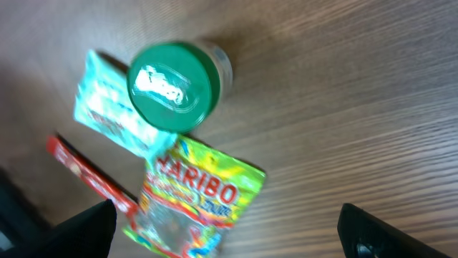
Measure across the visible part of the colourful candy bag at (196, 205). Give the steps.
True size ≈ 12.1 cm
Opposite edges: (144, 182), (234, 222)
Size in the image = √((234 − 144)² + (222 − 182)²) = 98 px
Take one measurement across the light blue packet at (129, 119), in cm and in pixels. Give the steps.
True size ≈ 12.2 cm
Opposite edges: (80, 82), (167, 148)
Size in the image = √((167 − 80)² + (148 − 82)²) = 109 px
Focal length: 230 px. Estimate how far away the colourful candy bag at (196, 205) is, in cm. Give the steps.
Distance from the camera = focal length × true size ÷ size in the image = 230 × 12.1 ÷ 98 = 28.4 cm
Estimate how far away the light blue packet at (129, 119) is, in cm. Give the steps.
Distance from the camera = focal length × true size ÷ size in the image = 230 × 12.2 ÷ 109 = 25.7 cm
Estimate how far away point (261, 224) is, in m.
0.299
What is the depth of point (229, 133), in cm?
26.2
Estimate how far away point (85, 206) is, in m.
0.359
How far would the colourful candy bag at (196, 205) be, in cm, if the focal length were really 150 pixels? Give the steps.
Distance from the camera = focal length × true size ÷ size in the image = 150 × 12.1 ÷ 98 = 18.5 cm
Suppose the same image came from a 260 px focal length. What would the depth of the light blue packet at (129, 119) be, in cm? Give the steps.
Distance from the camera = focal length × true size ÷ size in the image = 260 × 12.2 ÷ 109 = 29.1 cm
